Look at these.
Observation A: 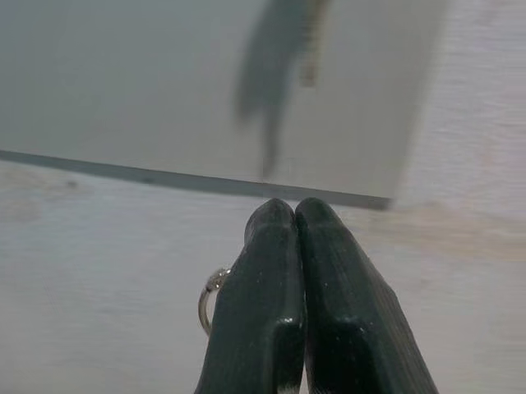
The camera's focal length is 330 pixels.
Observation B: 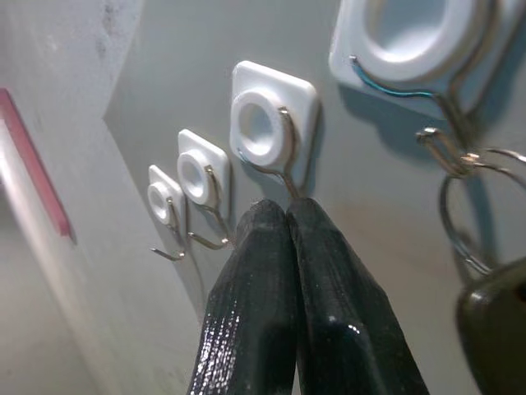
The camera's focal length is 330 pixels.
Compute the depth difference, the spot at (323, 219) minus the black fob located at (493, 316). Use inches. 0.8
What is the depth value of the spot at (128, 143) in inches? 9.4
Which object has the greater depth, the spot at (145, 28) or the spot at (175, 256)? spot at (175, 256)
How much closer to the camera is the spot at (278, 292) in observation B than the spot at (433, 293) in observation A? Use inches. 6.1
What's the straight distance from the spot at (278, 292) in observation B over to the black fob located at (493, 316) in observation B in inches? 1.7
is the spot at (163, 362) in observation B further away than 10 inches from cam yes
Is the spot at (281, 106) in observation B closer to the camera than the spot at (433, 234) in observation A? yes
